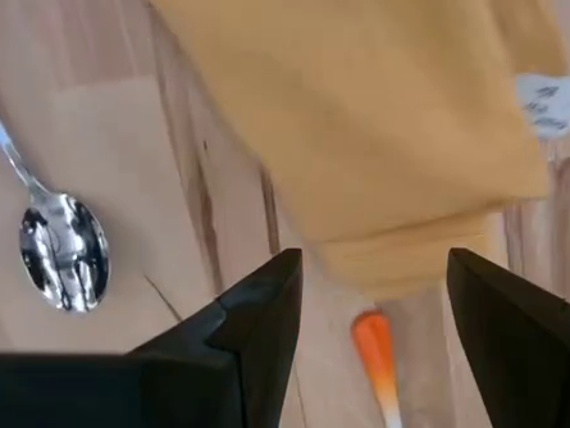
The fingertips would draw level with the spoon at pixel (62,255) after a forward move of 0.062 m.
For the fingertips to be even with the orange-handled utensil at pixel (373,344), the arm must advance 0.107 m.
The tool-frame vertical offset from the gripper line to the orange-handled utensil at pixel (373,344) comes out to 0.114 m down.
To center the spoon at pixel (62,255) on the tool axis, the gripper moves 0.131 m to the left and 0.030 m down.
